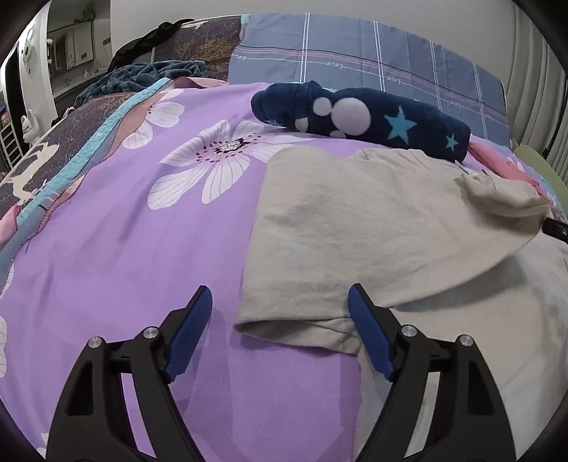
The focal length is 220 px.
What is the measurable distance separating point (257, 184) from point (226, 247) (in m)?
0.08

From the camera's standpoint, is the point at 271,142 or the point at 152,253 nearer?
the point at 152,253

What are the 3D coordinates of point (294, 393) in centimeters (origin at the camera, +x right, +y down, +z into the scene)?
(0.6, 8.3, 8.9)

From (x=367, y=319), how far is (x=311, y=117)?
30.8 cm

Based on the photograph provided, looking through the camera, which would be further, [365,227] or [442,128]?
[442,128]

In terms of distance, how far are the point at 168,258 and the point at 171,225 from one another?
0.04 meters

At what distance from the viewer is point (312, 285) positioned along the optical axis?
11.5 cm

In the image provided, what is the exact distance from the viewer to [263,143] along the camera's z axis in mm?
283

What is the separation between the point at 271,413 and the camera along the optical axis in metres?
0.08

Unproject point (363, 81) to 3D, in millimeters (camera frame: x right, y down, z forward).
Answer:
(310, -564, 641)

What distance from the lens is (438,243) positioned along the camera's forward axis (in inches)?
5.25

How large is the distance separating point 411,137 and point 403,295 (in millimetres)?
277

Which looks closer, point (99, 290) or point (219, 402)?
point (219, 402)

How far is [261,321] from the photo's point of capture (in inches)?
4.37

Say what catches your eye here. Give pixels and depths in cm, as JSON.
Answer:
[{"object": "plaid pillow", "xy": [373, 68], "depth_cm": 63.2}, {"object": "bed", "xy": [117, 249], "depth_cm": 16.3}, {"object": "navy star-patterned cloth", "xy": [359, 117], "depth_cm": 28.1}, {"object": "beige garment", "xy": [355, 227], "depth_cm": 14.2}]

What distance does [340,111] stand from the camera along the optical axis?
28.3 cm

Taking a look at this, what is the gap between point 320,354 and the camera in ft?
0.34

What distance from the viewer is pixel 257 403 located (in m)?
0.09
